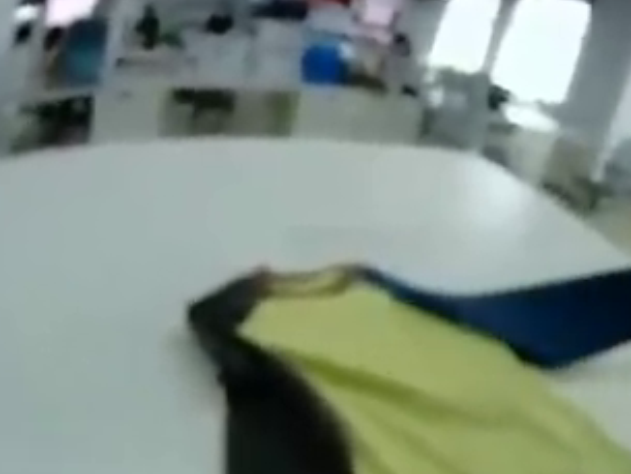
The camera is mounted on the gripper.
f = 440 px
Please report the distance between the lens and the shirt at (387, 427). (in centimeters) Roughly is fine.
35 cm.
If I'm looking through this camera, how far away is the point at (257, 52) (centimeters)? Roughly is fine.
246 cm.
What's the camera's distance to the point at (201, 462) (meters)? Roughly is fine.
0.31 m.
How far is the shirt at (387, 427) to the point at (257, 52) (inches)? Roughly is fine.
98 in.
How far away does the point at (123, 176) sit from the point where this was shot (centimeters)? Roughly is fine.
86 cm.
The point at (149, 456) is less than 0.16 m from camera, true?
No.
